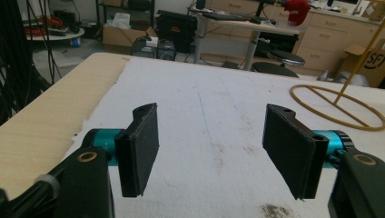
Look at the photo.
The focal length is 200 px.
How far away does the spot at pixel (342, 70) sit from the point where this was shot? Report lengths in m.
2.858 m
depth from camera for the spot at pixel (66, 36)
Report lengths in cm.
230.2 cm
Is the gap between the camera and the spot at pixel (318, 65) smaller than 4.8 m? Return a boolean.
true
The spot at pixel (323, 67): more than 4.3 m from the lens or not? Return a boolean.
false
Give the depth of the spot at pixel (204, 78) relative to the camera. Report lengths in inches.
15.6 in
